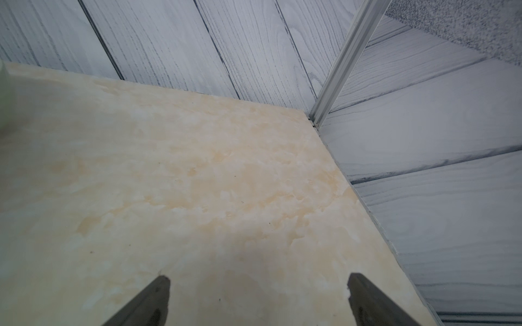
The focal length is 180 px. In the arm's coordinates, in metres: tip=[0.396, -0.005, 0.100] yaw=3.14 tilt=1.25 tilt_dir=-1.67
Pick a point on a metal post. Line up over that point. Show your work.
Metal post: at (348, 59)
Where the gripper would land: (231, 310)
Error right in the picture ≈ 0.181 m
Error up in the picture ≈ 0.391 m
Picture right, in the arm's axes = (cos(yaw), sin(yaw)) = (cos(3.14), sin(3.14)) = (-1.000, 0.002)
Picture up, in the arm's axes = (-sin(yaw), cos(yaw)) = (-0.002, -1.000)
Move = error right × picture right + error up × picture up = 0.181 × (-1.000, 0.002) + 0.391 × (-0.002, -1.000) = (-0.182, -0.391) m
Target = tip + move = (0.396, -0.005) + (-0.182, -0.391) = (0.214, -0.396) m
Distance to move = √((-0.182)² + (-0.391)²) = 0.431 m
Already lined up (within 0.02 m)? 0.431 ≥ 0.02, so no
